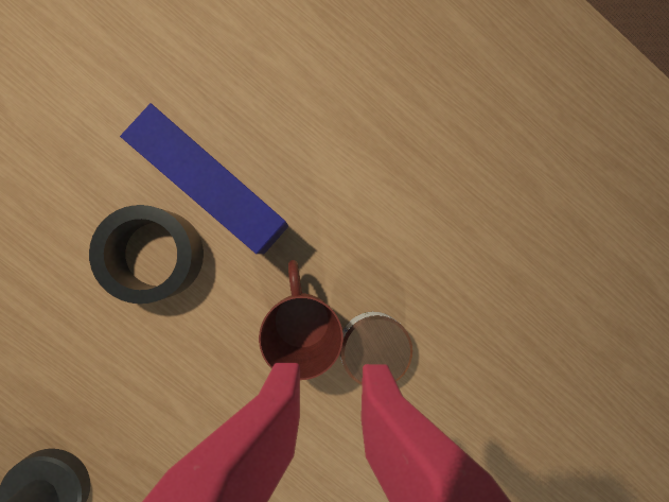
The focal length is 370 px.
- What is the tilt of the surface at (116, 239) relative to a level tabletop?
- 90 deg
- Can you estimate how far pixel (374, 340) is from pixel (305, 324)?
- 3.4 inches
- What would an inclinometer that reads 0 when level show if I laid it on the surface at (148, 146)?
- 0 deg
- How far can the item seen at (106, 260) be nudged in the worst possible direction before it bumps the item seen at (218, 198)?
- 1.2 inches
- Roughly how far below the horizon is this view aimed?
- 85 deg
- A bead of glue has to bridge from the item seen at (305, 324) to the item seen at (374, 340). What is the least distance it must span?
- 0.5 inches
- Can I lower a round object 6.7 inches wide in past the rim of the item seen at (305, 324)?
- no
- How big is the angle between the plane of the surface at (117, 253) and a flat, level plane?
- 90 deg
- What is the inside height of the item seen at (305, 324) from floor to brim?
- 3.6 inches
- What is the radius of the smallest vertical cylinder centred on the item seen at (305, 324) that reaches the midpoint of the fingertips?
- 1.4 inches
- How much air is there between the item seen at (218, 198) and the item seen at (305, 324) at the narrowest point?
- 1.2 inches
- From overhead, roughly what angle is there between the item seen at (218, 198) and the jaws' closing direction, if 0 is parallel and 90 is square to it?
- 40 deg
